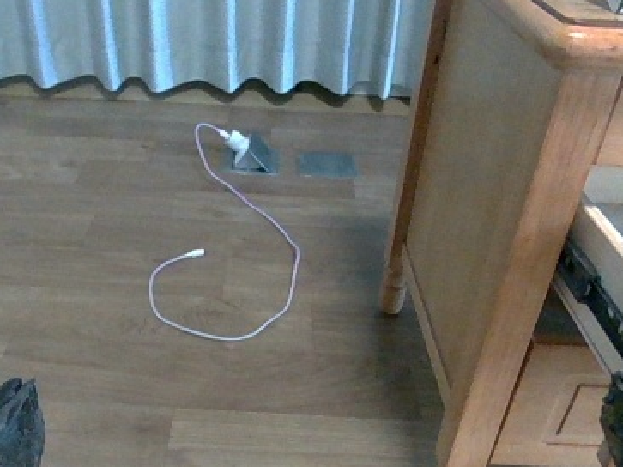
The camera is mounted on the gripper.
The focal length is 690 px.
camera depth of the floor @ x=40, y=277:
1.053 metres
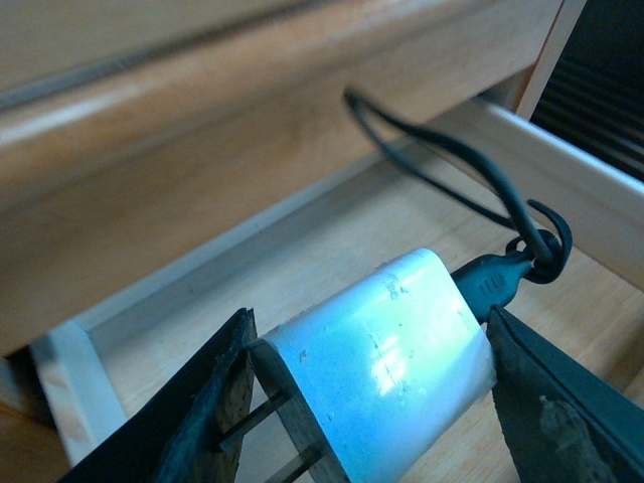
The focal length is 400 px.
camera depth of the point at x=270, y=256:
0.334 metres
